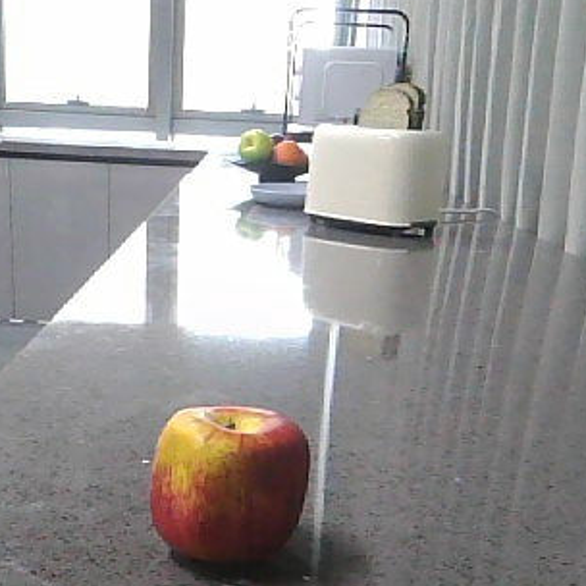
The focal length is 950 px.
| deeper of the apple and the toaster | the toaster |
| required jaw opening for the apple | 71 millimeters |
